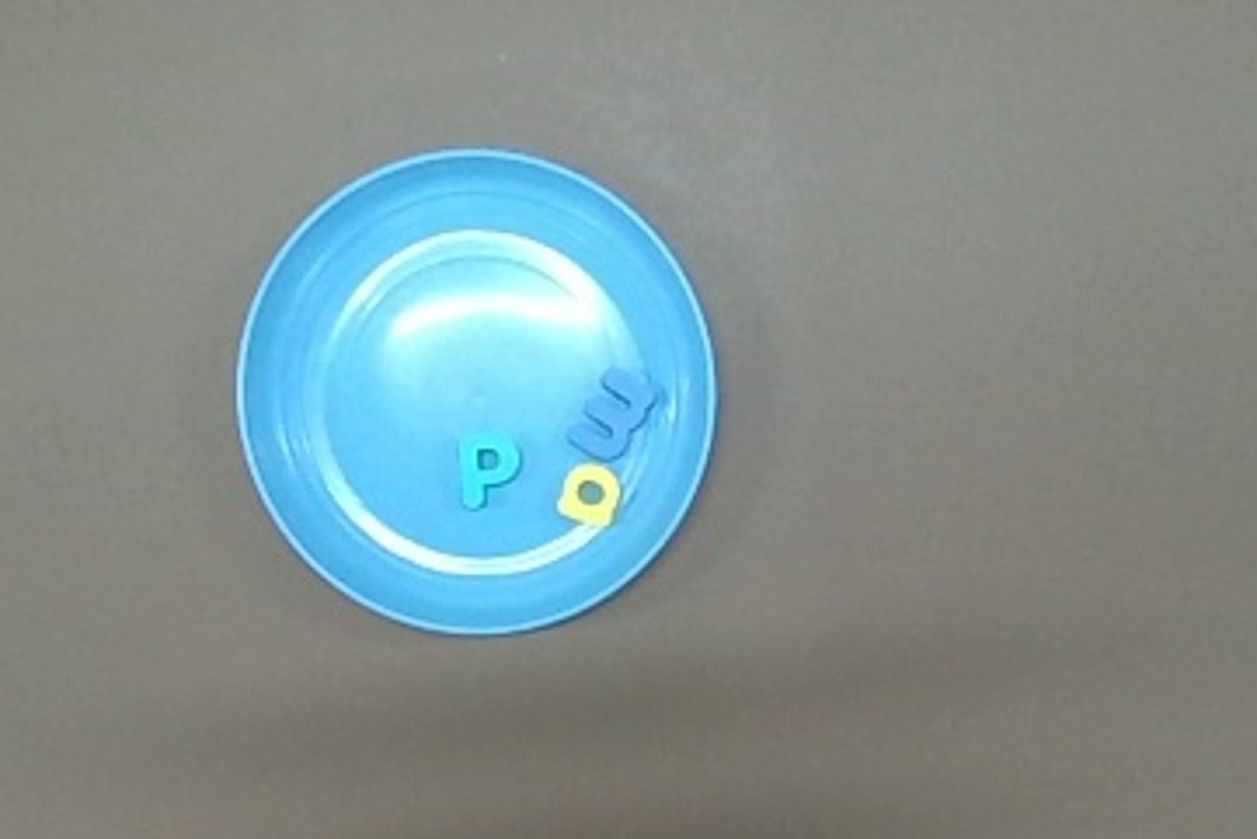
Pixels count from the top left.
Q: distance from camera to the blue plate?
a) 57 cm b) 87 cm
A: a)
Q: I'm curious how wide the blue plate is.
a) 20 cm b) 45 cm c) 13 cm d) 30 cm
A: a)
